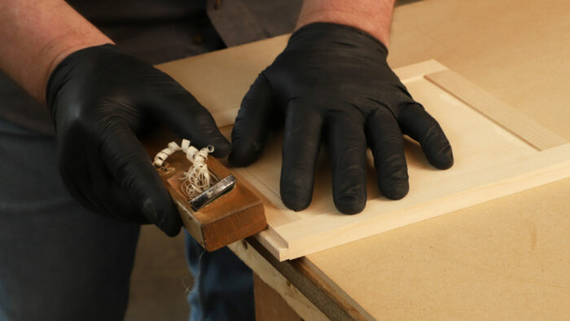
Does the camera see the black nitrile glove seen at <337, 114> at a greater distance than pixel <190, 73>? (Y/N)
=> N.
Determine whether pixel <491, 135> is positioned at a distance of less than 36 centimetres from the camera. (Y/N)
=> N.
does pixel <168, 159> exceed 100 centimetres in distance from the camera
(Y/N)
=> N.
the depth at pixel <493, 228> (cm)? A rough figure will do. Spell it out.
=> Sixty-three centimetres.
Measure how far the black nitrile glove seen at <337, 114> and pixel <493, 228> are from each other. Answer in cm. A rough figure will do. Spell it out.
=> Fifteen centimetres.
